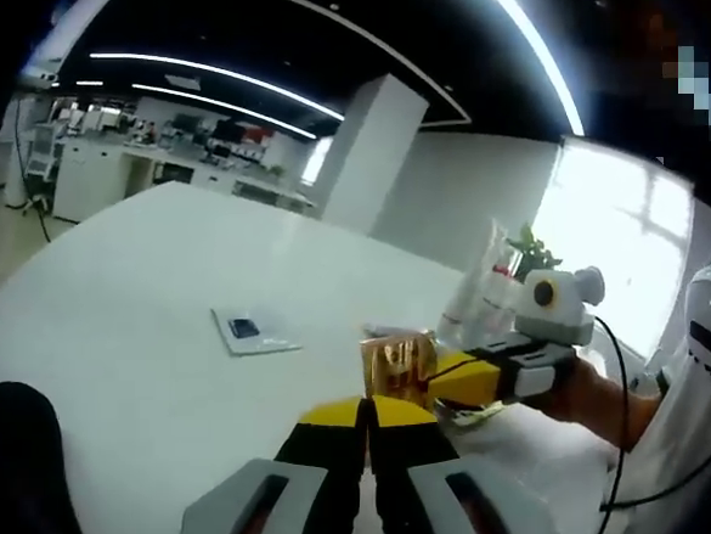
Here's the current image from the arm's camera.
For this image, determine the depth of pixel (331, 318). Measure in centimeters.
approximately 26.5 centimeters
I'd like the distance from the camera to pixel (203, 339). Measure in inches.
approximately 5.9 inches
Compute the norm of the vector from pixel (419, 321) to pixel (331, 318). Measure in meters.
approximately 0.160 meters
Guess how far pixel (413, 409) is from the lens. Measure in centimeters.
approximately 8.8 centimeters
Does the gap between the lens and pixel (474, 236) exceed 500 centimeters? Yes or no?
no
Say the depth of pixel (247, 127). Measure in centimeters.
approximately 397.7 centimeters
